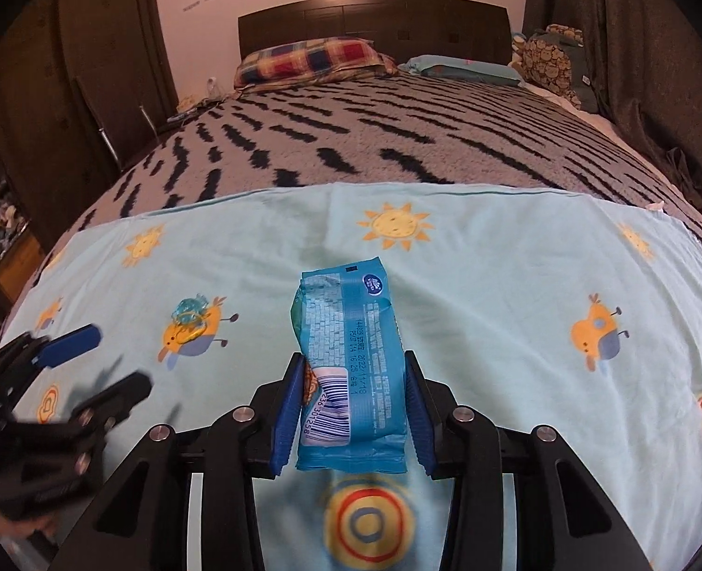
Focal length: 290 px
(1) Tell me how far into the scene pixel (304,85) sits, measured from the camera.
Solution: 96.3 centimeters
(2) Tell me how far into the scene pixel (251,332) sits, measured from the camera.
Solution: 17.7 centimeters
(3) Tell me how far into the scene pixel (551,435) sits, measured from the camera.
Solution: 6.0 centimeters
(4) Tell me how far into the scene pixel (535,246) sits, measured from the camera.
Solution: 20.2 centimeters
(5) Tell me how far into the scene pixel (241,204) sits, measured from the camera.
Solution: 29.7 centimeters
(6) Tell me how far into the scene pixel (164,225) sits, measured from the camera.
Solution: 29.9 centimeters
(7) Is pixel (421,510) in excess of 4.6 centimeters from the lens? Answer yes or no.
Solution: yes
